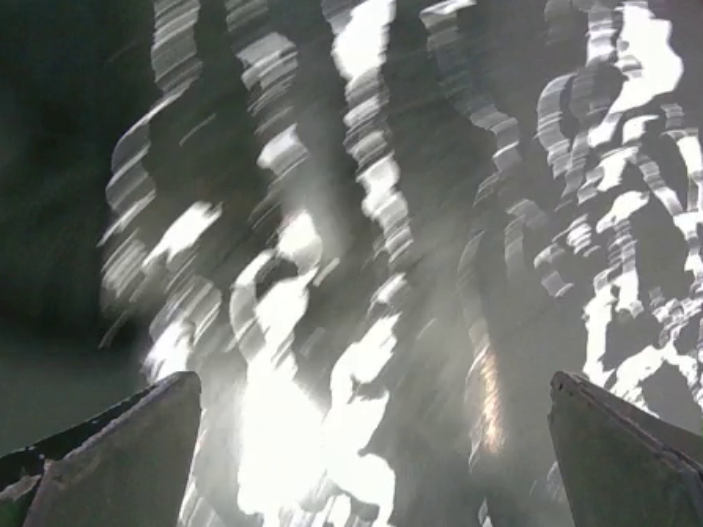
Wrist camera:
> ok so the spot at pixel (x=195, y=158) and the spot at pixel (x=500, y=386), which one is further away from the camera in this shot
spot at pixel (x=500, y=386)
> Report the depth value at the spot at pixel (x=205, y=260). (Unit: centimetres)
24.4
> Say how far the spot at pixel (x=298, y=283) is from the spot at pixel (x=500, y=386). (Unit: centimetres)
10.5
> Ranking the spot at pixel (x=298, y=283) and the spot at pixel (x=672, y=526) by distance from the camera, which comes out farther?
spot at pixel (x=298, y=283)
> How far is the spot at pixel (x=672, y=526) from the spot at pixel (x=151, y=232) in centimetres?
20.3
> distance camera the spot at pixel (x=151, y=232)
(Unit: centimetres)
23.8
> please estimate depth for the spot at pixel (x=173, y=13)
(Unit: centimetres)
22.9
